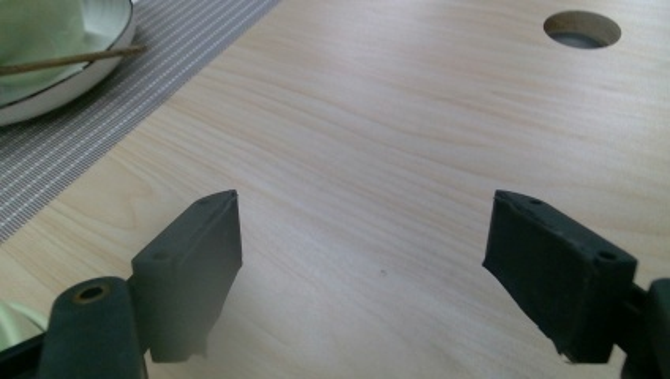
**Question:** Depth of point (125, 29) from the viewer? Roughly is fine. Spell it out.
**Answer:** ten inches

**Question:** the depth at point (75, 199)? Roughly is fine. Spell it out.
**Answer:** eight inches

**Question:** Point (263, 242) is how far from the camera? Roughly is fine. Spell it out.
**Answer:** seven inches

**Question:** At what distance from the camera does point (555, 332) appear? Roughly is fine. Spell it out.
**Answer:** three inches

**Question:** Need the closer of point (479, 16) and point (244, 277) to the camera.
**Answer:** point (244, 277)

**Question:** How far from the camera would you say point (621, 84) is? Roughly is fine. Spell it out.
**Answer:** eight inches

